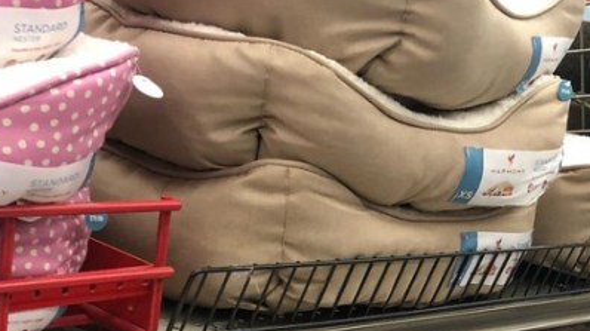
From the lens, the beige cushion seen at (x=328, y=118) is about 5.1 ft away.
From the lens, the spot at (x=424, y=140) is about 5.4 ft away.
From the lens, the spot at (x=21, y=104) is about 4.2 ft away.
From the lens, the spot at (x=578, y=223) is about 6.8 ft away.
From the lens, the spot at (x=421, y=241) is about 5.6 ft away.
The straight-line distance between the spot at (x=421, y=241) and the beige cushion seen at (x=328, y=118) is 0.7 ft.
